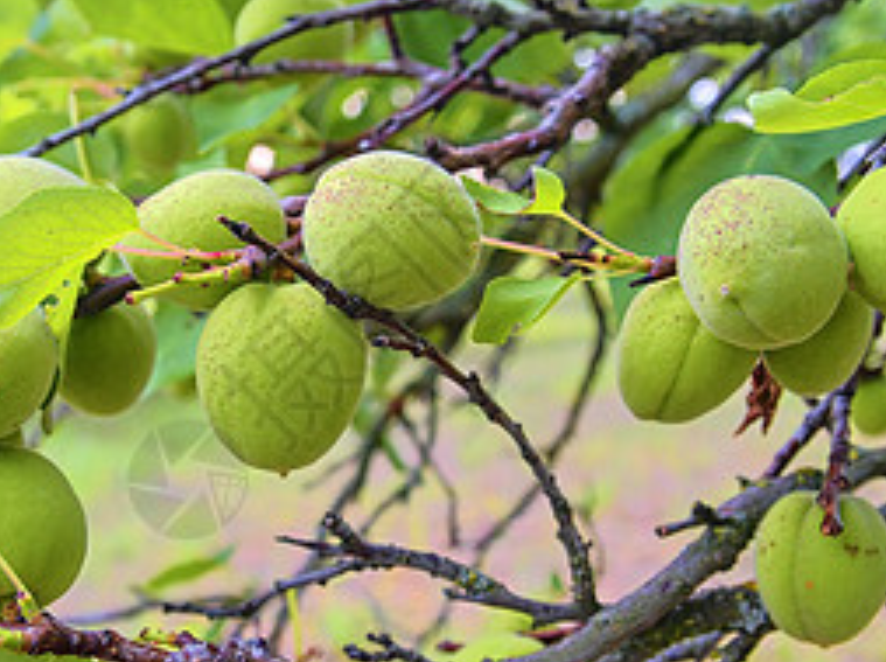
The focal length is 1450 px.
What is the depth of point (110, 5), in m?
0.437
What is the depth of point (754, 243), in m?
0.276
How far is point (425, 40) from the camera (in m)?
0.515
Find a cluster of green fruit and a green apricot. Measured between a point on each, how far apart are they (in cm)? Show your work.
Cluster of green fruit: pixel (807, 281), depth ≈ 27.6 cm
Green apricot: pixel (278, 373), depth ≈ 29.8 cm
Gap in the image plane ≈ 10.3 cm
Depth gap = 29.8 - 27.6 = 2.2 cm
Distance = √(gap in the image plane² + depth gap²) = √(10.3² + 2.2²) = 10.5 cm
